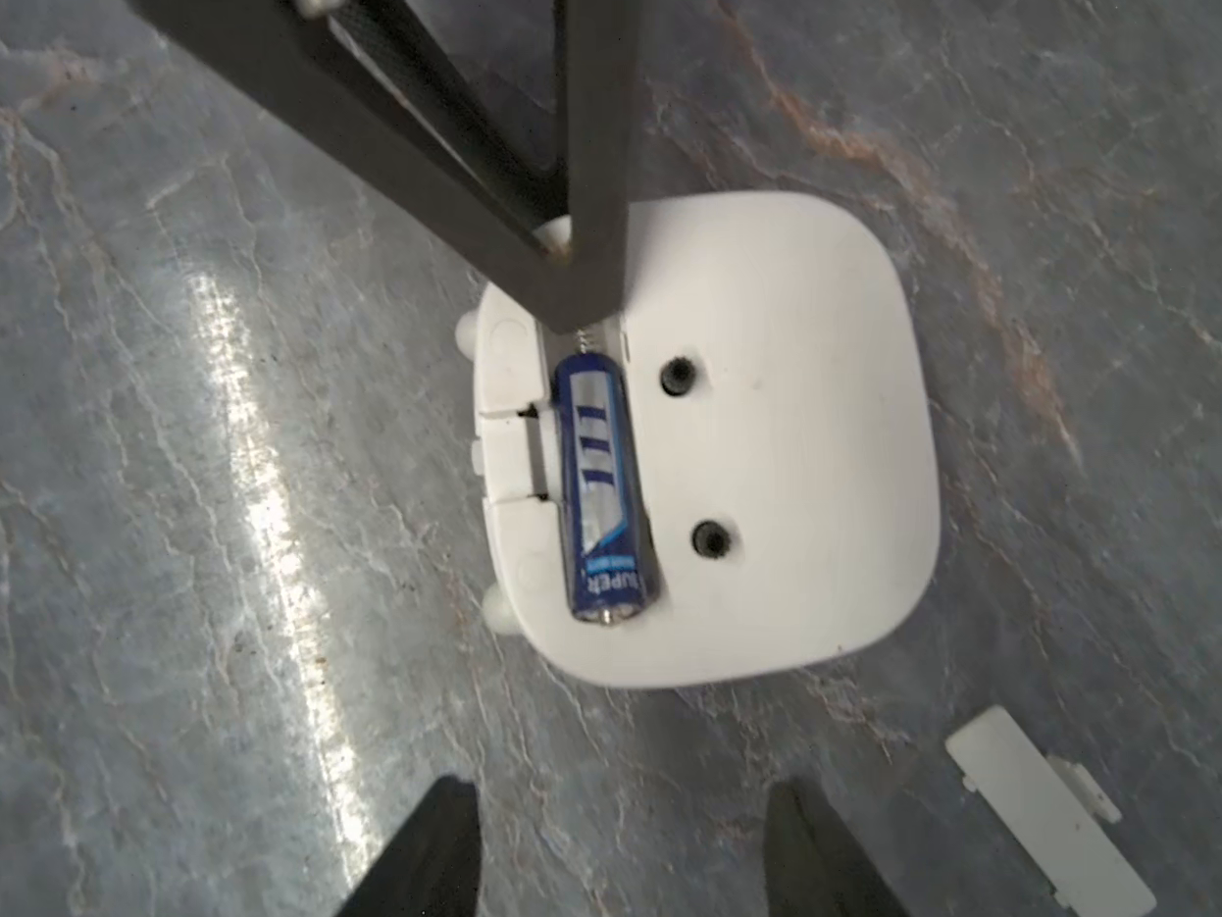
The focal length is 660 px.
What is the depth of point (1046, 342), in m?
0.17
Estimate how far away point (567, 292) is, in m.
0.12
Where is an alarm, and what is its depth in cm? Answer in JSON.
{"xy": [772, 441], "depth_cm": 12.6}
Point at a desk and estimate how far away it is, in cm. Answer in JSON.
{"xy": [77, 382], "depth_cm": 15.9}
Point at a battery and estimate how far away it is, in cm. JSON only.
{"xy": [604, 483], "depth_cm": 12.1}
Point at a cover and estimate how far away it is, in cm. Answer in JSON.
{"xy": [1046, 819], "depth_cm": 16.3}
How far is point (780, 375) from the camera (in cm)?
12.8
